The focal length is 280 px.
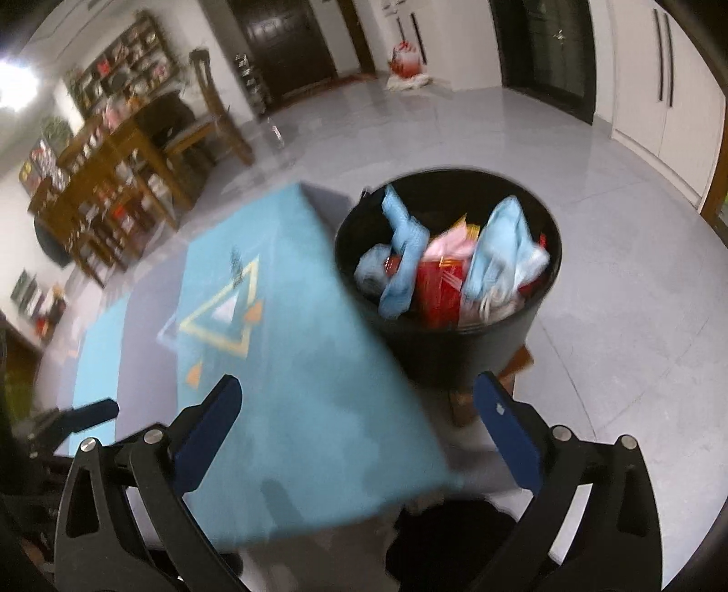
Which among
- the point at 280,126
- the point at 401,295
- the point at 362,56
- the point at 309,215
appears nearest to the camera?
the point at 401,295

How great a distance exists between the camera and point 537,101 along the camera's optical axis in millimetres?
1295

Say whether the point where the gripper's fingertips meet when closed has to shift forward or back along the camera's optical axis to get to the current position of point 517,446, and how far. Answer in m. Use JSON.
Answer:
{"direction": "back", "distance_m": 0.059}

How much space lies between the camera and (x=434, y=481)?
6.58 inches

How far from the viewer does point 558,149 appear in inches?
35.34

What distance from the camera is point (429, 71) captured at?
1.768 metres

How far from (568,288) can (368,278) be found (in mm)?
560

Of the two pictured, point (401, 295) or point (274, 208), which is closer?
point (401, 295)

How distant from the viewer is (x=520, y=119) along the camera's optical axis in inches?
44.94

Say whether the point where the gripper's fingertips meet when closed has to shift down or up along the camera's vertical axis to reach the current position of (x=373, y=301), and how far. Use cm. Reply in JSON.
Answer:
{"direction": "up", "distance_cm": 3.3}

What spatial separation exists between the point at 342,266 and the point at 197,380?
0.209 meters

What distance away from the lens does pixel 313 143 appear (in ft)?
4.909

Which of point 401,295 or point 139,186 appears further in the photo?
point 139,186

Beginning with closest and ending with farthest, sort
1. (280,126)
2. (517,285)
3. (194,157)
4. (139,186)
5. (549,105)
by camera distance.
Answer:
(517,285) → (139,186) → (549,105) → (194,157) → (280,126)

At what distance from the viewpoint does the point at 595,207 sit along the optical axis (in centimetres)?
66.0

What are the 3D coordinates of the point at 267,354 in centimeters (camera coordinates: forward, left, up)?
(26.8, 9.5, -5.7)

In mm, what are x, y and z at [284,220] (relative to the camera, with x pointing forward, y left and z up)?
(403, 117, 116)

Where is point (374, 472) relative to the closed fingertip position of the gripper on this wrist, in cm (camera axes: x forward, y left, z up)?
(5.0, -0.9, -9.3)

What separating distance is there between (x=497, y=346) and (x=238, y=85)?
3.341 meters

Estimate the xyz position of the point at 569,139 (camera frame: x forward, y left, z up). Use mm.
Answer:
(934, -1030, 782)

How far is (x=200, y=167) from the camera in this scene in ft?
5.798

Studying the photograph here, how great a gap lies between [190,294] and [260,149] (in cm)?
185.6

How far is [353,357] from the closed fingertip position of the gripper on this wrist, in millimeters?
116

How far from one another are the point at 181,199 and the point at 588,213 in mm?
2032

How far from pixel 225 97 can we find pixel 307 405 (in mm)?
3297

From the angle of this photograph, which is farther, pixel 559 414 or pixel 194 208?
pixel 194 208

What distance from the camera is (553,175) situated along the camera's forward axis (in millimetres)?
802
